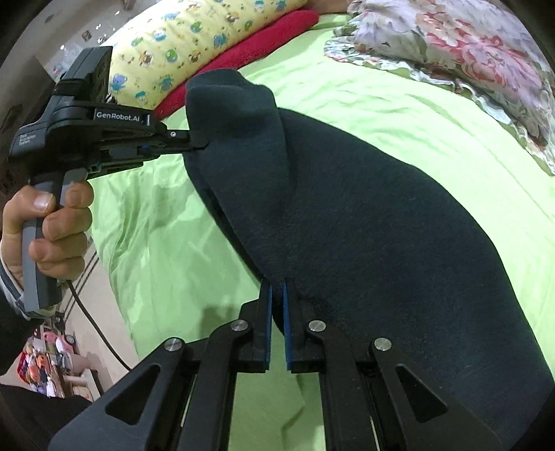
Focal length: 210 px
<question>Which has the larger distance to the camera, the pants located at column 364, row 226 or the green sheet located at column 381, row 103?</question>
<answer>green sheet</answer>
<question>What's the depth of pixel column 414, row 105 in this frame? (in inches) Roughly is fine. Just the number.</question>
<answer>7</answer>
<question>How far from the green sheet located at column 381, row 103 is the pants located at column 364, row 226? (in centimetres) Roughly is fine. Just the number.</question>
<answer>17</answer>
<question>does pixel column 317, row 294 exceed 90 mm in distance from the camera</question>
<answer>yep</answer>
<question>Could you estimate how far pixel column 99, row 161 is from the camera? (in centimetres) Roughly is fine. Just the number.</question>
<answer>13</answer>
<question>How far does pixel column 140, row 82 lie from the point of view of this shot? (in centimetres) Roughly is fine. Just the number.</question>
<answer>25</answer>
